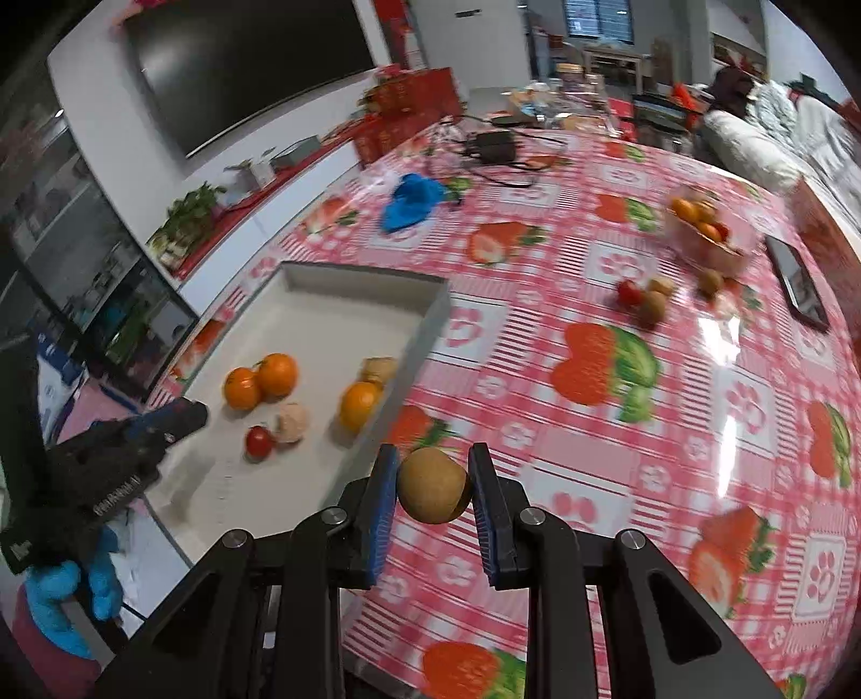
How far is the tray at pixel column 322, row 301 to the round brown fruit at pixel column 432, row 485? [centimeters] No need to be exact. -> about 27 centimeters
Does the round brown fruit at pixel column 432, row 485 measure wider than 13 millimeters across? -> yes
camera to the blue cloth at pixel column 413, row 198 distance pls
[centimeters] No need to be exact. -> about 40 centimeters
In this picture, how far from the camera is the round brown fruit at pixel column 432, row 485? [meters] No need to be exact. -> about 0.10 meters
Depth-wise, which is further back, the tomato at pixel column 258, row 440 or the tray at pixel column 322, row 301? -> the tray
